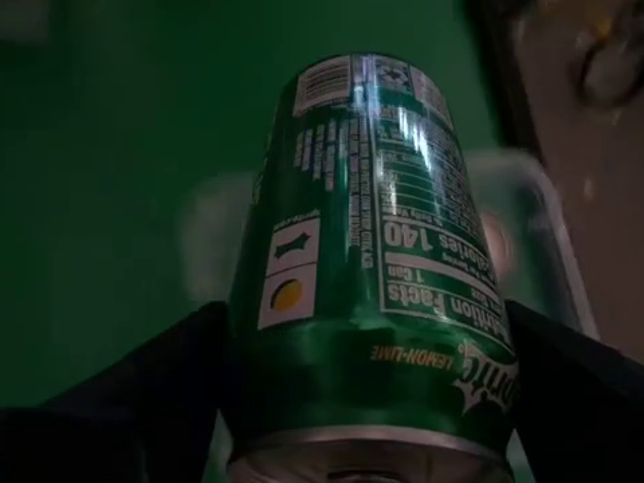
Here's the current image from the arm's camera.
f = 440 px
Of the two, the round wall @ (x=266, y=362) and the spot at (x=325, y=23), which one is farther back?

It's the spot at (x=325, y=23).

What is the depth value of the green can @ (x=366, y=269)?

It's about 8.1 cm away.

What's the depth to the spot at (x=301, y=345)?

That's 7.5 cm.

By how much does the camera's distance to the spot at (x=95, y=291) exceed its distance to the spot at (x=366, y=168)?

About 23.4 cm further away.

Say how far the round wall @ (x=266, y=362) is from the spot at (x=428, y=208).

roughly 4.6 cm

So how far away from us is the spot at (x=431, y=258) in this picture?

8.5 cm from the camera.

depth from camera for the spot at (x=428, y=208)

Approximately 9.3 cm.

So how far away from us is the spot at (x=447, y=32) in this picture?

It's roughly 52.4 cm from the lens.

